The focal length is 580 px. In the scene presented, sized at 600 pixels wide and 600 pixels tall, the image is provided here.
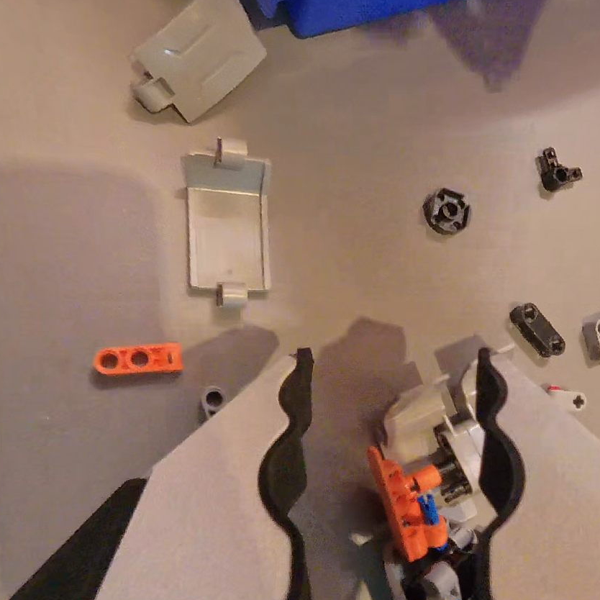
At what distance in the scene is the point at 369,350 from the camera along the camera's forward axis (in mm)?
196

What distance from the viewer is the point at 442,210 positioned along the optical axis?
0.208 meters

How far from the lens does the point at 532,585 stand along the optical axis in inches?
2.54

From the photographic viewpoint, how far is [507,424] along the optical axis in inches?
3.83

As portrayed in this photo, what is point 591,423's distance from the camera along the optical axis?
8.10 inches

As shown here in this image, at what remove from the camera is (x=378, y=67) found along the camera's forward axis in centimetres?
22.0

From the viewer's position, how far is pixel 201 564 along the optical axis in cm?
7.5
